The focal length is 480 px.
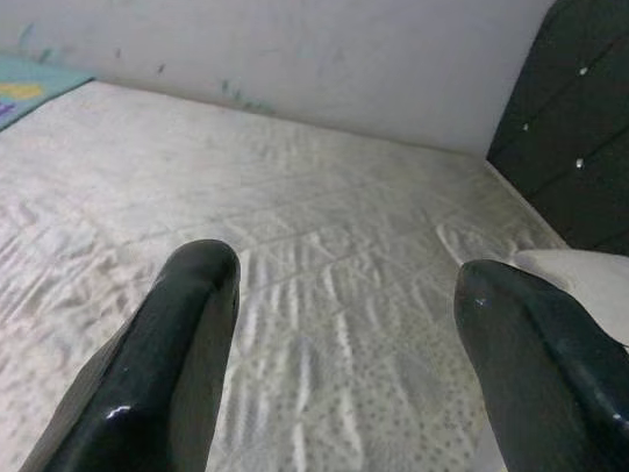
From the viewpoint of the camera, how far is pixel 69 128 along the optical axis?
3.258 feet

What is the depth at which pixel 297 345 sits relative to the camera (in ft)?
1.99

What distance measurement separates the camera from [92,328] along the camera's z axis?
55.7cm

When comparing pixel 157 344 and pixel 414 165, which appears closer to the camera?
pixel 157 344

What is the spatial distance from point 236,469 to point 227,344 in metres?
0.41

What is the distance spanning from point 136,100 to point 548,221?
104.6 cm

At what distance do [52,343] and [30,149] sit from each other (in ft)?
1.68

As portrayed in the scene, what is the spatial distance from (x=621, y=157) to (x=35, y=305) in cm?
103.2

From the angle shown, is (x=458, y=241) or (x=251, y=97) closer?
(x=458, y=241)

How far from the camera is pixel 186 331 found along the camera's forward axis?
6.9cm

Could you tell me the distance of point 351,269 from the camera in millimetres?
782

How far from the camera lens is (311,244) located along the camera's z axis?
0.82m

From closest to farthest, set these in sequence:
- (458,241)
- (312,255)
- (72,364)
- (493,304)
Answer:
1. (493,304)
2. (72,364)
3. (312,255)
4. (458,241)

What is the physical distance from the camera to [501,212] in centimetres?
111.2

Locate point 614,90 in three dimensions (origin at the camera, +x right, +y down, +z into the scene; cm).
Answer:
(61.8, -30.0, 97.1)

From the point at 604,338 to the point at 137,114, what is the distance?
120.3 centimetres

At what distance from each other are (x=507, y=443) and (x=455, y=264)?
2.695ft

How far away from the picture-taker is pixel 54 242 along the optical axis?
2.217 ft

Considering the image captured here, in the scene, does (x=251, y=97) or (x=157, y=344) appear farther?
(x=251, y=97)

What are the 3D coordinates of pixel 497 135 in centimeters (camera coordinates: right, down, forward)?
(52.6, -28.9, 136.5)

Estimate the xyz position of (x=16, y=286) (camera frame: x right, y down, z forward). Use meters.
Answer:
(-0.367, 0.062, 0.588)

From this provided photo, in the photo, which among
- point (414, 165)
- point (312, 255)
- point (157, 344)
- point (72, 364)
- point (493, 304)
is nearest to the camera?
point (157, 344)

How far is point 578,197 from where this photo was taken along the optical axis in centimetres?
102.0
